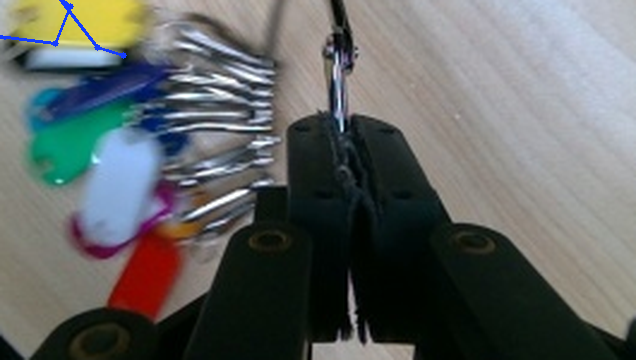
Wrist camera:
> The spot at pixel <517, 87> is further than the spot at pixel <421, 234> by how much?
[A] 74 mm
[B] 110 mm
[B]
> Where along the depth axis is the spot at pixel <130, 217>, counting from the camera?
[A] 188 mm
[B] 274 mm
[A]
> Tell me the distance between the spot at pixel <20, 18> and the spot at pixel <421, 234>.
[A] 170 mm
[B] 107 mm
[A]
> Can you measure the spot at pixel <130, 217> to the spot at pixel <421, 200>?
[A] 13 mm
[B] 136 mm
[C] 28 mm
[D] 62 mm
[B]
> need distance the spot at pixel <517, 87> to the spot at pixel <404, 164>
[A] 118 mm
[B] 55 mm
[A]
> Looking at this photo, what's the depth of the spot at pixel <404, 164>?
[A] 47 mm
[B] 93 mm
[B]
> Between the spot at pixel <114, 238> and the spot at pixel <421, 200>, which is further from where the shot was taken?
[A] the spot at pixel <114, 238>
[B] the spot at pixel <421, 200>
[A]
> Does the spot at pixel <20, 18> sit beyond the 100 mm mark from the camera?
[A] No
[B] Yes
[B]
